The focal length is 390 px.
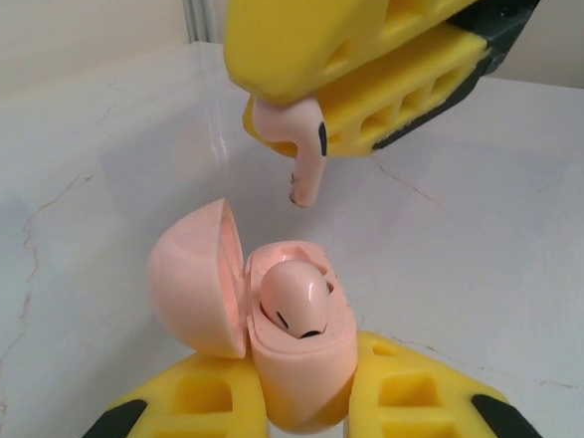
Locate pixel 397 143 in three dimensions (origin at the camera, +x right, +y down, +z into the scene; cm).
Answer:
(9.6, -6.9, 35.3)

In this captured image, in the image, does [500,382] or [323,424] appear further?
[500,382]

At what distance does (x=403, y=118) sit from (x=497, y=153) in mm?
278

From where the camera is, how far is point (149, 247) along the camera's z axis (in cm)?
25.0

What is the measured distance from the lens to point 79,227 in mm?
268

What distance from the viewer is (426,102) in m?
0.103

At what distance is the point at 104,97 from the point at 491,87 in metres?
0.470

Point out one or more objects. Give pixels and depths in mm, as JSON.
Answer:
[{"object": "seated earbud", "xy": [295, 306], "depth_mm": 69}, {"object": "pale pink earbud", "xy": [303, 157], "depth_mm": 81}, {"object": "open pink charging case", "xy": [300, 370], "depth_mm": 66}]

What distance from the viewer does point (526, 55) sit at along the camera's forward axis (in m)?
0.510

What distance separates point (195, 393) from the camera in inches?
2.78

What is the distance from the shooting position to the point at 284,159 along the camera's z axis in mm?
336

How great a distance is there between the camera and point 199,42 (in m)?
0.680

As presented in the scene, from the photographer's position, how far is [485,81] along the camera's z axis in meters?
0.483

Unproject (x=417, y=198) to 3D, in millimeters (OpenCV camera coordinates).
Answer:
(92, -15, 283)

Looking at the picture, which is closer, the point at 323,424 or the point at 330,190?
the point at 323,424

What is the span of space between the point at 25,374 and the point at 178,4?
671mm

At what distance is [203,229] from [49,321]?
7.02 inches

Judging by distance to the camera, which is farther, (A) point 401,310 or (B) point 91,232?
(B) point 91,232
